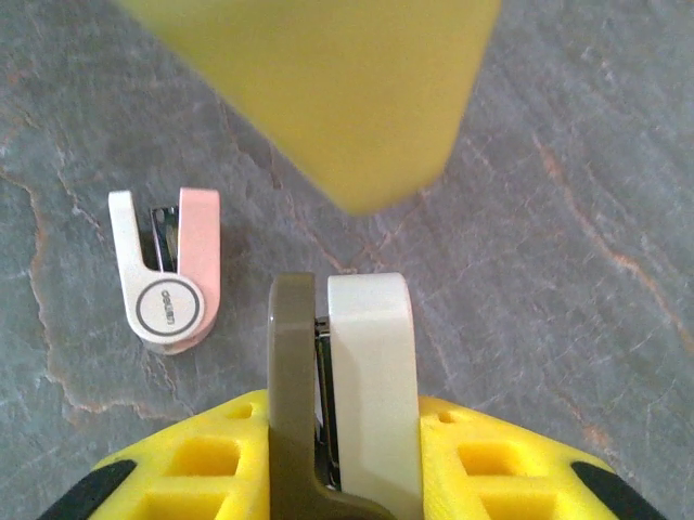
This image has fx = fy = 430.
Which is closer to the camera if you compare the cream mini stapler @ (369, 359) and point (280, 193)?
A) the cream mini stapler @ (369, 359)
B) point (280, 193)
A
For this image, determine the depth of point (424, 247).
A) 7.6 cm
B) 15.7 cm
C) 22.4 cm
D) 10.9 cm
C
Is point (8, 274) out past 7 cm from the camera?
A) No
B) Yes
B
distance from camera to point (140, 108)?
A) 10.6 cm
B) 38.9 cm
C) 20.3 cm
C
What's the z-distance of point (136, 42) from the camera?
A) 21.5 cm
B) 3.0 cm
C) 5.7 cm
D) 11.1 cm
A
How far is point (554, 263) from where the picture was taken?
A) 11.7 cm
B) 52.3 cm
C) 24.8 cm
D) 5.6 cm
C
